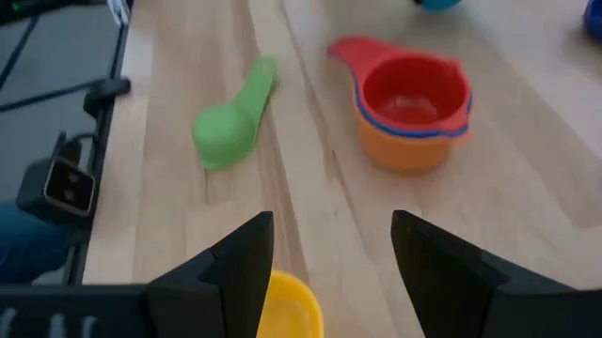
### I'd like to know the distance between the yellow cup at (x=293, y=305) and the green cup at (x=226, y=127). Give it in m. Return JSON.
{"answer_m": 0.156}

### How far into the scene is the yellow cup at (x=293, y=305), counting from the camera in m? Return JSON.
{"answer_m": 0.200}

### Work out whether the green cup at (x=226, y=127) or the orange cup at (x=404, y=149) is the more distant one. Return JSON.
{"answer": "green cup"}

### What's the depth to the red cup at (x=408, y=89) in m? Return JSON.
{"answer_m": 0.248}

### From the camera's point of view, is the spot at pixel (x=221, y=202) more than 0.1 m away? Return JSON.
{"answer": true}

